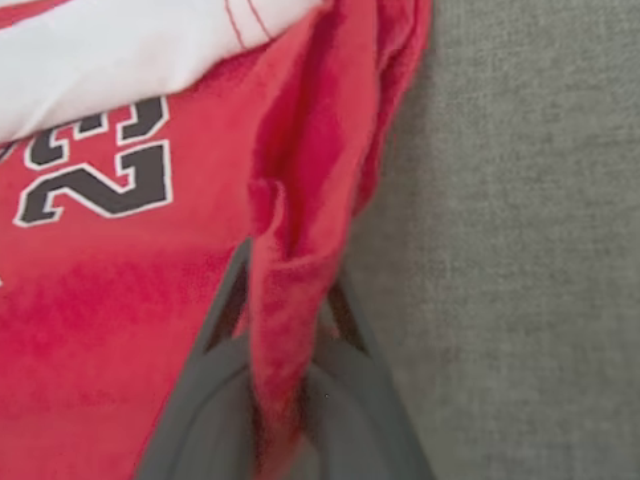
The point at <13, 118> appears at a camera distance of 13 cm.
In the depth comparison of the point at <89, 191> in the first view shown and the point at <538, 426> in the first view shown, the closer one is the point at <538, 426> in the first view shown.
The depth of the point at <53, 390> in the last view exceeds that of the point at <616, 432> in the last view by 2 cm.
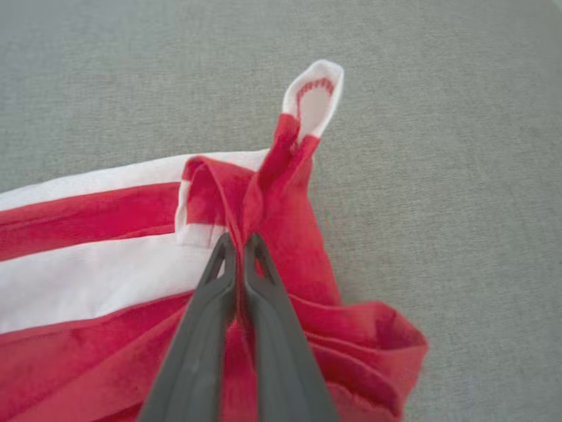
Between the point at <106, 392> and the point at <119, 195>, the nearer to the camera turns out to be the point at <106, 392>.
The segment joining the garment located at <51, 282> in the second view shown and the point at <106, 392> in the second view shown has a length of 6 cm.
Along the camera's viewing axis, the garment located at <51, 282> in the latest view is 13 cm out.
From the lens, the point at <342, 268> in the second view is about 16 cm away.
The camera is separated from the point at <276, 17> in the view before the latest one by 11 cm.
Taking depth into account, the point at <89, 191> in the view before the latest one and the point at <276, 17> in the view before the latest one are 5 cm apart.
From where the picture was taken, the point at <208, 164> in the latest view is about 13 cm away.
